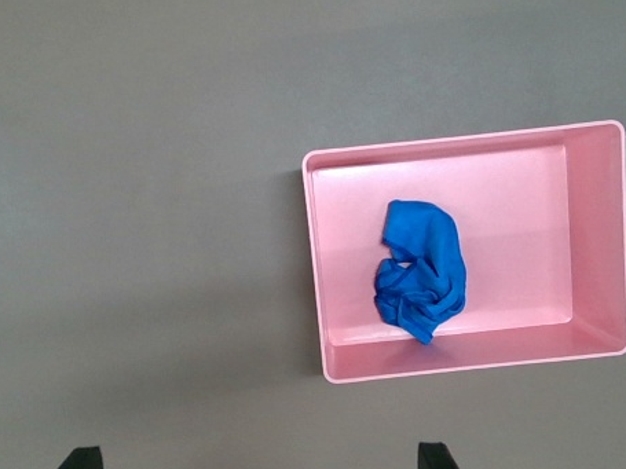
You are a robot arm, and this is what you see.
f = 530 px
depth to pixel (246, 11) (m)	0.614
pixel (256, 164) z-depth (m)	0.629
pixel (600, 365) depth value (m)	0.655
